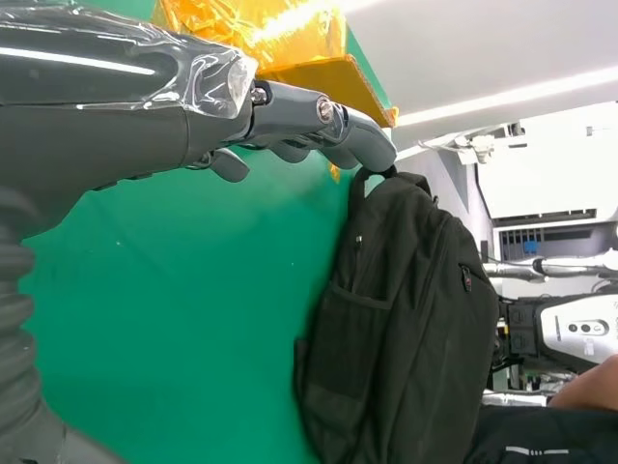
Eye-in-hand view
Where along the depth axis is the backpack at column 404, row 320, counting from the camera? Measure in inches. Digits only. 20
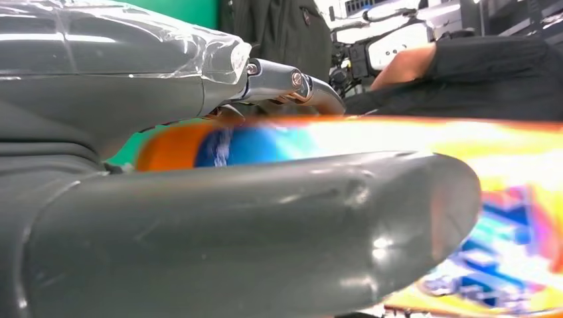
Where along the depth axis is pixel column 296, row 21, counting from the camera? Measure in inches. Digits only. 22
